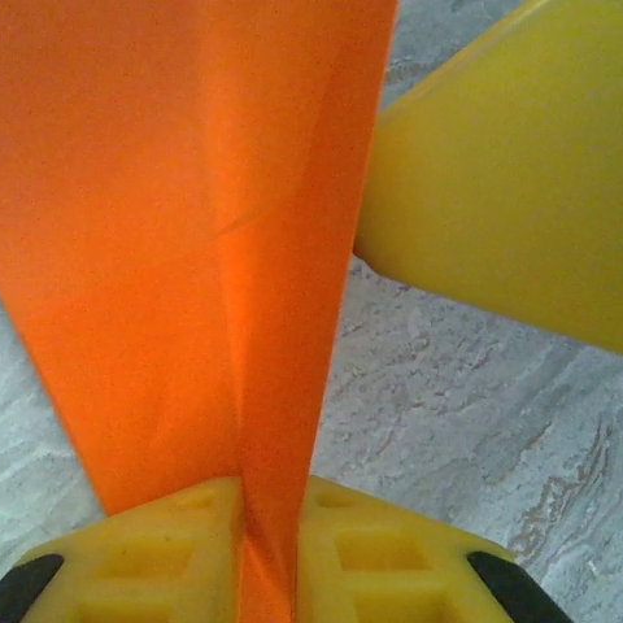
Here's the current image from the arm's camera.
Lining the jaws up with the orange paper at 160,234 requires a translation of 0.7 in left and 1.8 in up.
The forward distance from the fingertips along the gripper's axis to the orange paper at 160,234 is 0.6 in.
